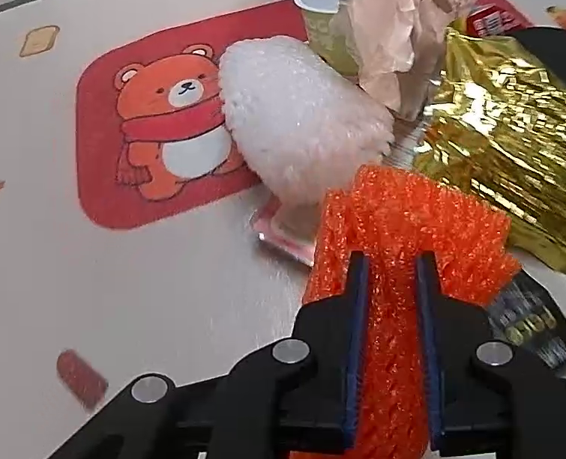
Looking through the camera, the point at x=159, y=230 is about 26.6cm away.
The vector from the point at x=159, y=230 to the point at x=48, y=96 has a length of 17.4cm.
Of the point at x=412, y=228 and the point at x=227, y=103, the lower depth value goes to the point at x=412, y=228.
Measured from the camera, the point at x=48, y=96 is 33.4cm away.
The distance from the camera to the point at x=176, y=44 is 34.8cm.
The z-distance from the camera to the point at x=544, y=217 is 20.8cm.
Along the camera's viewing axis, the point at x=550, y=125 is 19.6cm out.
